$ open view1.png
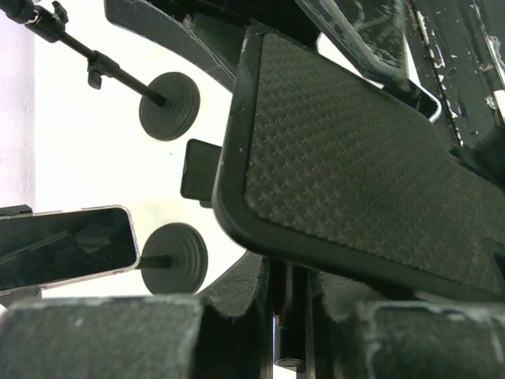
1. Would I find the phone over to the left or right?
left
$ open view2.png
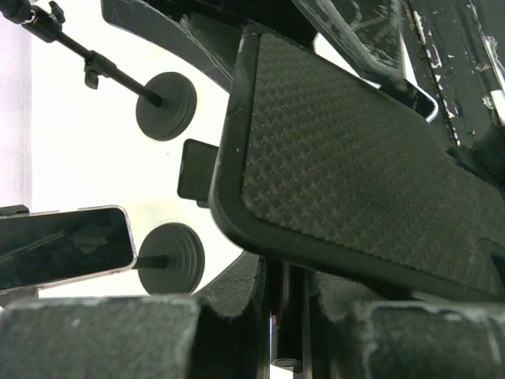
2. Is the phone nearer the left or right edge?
left
